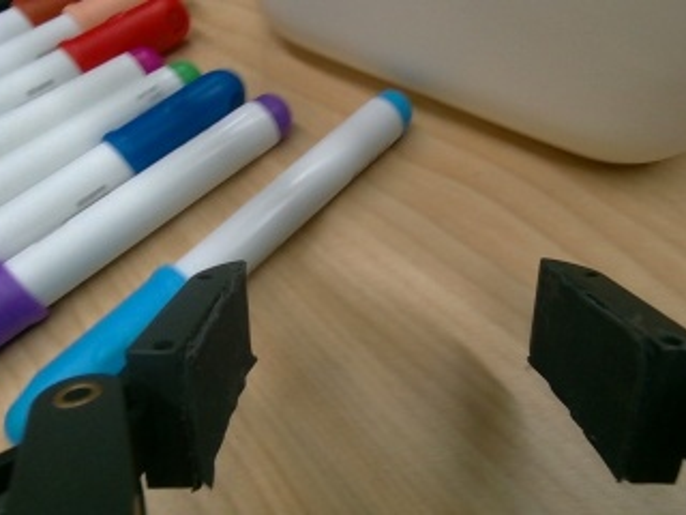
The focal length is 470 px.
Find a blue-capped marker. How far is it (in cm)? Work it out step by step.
Position in the image: (277, 211)
Endpoints: (7, 428), (409, 105)
Size in pixels = sqrt((409 - 7)**2 + (428 - 105)**2) = 516 px
Physical size ~ 13.5 cm
Distance from the camera = focal length * physical size / size in pixels = 470 * 13.5 / 516 = 12.3 cm
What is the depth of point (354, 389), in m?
0.115
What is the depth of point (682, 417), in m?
0.065
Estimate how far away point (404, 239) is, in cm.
13.8
